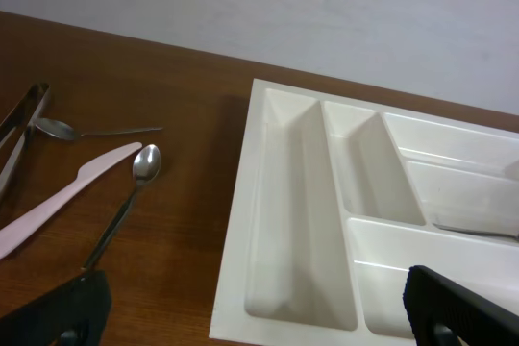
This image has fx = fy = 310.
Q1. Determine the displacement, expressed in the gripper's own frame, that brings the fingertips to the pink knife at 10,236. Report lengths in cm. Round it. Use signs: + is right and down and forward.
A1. -19, 7, 12

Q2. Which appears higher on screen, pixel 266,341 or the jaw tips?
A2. The jaw tips

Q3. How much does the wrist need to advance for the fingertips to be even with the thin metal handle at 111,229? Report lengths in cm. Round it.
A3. 15

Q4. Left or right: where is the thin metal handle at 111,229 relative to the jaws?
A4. left

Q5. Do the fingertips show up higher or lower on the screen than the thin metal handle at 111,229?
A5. Lower

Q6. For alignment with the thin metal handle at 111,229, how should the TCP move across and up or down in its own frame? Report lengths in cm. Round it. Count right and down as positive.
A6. -13, 9

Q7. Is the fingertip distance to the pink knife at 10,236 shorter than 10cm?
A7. No

